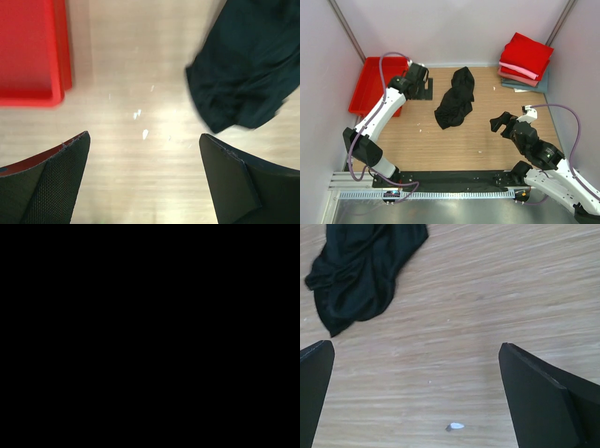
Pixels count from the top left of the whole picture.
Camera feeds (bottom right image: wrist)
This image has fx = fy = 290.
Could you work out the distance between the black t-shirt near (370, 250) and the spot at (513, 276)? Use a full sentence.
The black t-shirt near (370, 250) and the spot at (513, 276) are 207 mm apart.
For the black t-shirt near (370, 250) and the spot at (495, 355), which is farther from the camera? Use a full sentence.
Of the black t-shirt near (370, 250) and the spot at (495, 355), the one sitting further away is the black t-shirt near (370, 250).
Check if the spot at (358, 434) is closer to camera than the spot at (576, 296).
No
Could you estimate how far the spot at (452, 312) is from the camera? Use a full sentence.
The distance from the camera to the spot at (452, 312) is 374 mm.
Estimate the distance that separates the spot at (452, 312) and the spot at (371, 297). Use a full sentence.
The distance separating the spot at (452, 312) and the spot at (371, 297) is roughly 118 mm.
